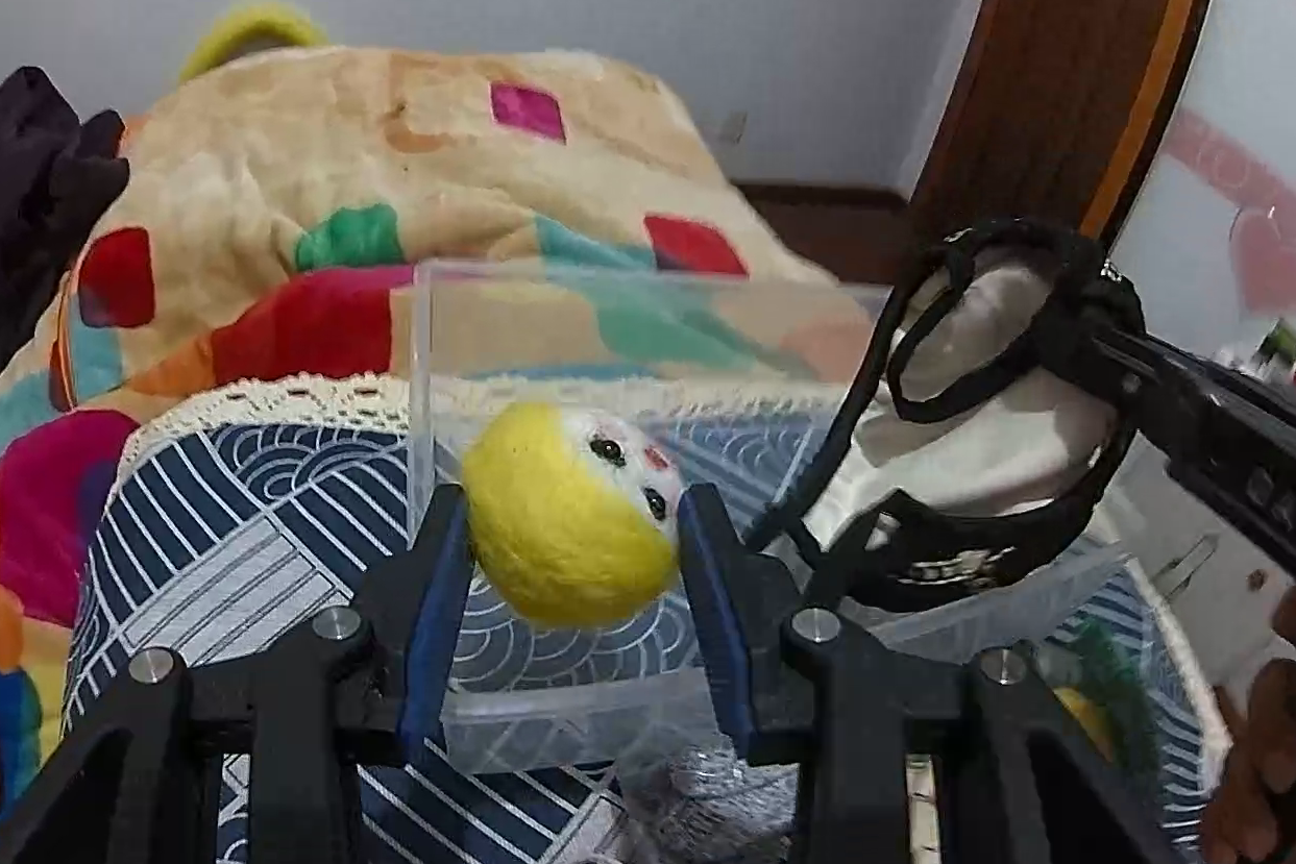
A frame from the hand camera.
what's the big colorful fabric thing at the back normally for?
It's a blanket, normally used to keep someone warm in bed.

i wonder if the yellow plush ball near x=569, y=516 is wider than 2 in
No.

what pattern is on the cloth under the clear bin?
white stripes and curved wave-like arcs on blue

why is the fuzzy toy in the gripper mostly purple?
It's not purple, the fuzzy toy is mostly yellow with a white face.

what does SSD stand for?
solid-state drive

